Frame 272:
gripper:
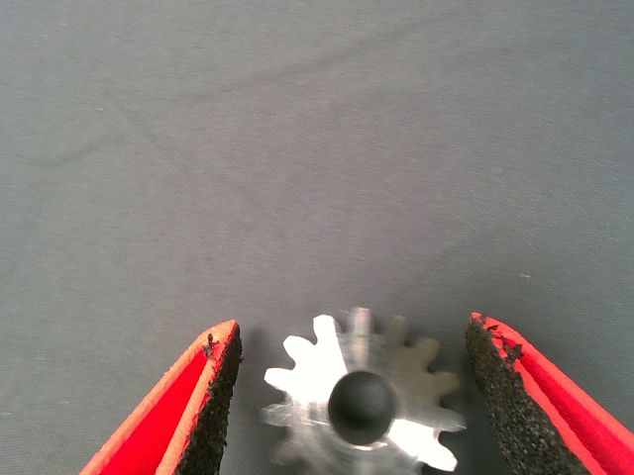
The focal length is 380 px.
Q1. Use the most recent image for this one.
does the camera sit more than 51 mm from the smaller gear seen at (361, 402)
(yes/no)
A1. Yes

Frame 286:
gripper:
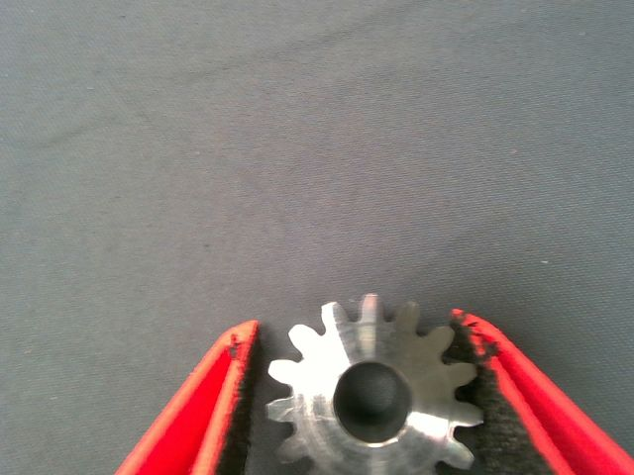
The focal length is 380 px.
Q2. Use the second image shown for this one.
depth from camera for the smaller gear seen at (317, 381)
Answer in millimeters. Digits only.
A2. 73

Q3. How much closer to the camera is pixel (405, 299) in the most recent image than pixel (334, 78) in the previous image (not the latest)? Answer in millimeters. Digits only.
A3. 21

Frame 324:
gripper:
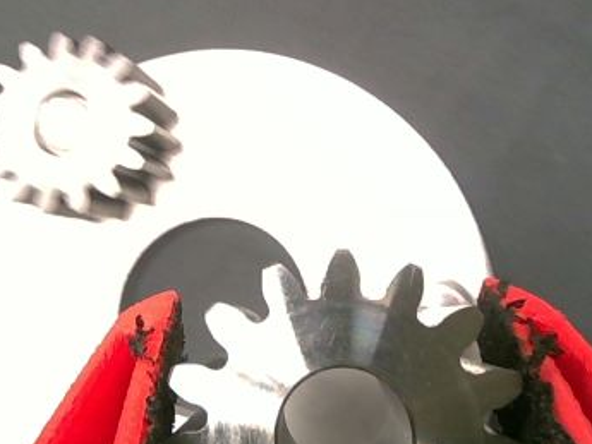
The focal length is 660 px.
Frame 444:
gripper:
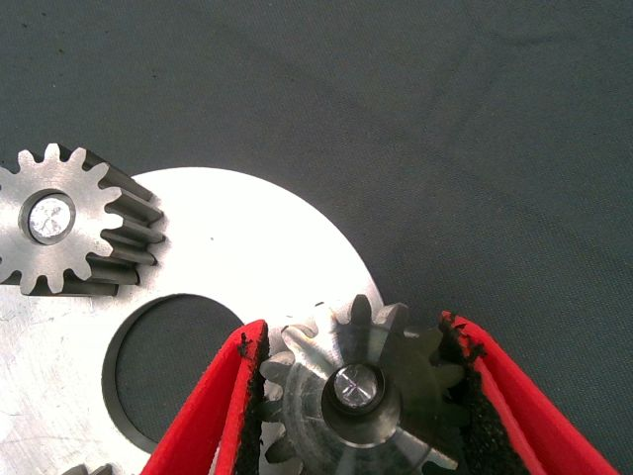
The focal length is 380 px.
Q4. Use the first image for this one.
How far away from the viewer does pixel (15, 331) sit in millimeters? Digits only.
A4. 114

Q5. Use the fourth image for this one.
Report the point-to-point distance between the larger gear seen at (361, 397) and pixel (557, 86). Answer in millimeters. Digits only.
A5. 146

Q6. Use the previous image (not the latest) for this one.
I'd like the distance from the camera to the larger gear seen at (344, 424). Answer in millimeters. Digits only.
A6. 78

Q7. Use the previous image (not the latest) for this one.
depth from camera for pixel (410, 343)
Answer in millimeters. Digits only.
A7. 80

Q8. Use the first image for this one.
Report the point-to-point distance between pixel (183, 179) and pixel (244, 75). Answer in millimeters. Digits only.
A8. 39

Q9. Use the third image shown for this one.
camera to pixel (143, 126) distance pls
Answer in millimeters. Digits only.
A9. 150

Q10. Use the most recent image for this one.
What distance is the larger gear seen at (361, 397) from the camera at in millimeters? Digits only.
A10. 75

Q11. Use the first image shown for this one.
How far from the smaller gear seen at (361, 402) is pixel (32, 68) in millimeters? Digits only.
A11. 152

